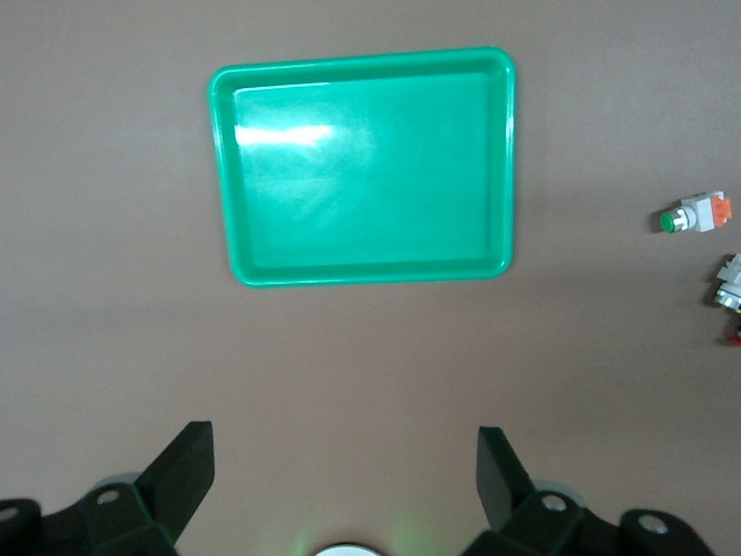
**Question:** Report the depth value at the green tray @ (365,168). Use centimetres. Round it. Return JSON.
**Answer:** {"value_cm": 53}

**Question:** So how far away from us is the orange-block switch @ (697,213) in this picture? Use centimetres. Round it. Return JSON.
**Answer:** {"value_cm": 50}

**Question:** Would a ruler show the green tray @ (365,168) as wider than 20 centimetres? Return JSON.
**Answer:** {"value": true}

